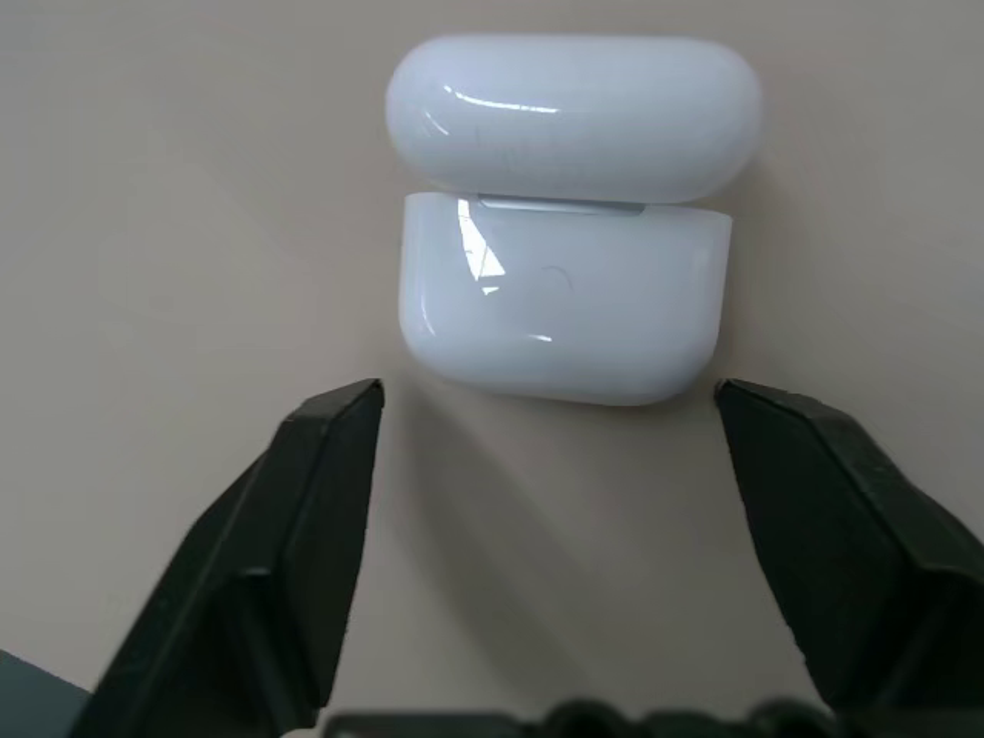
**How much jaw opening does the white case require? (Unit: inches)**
About 1.9 inches.

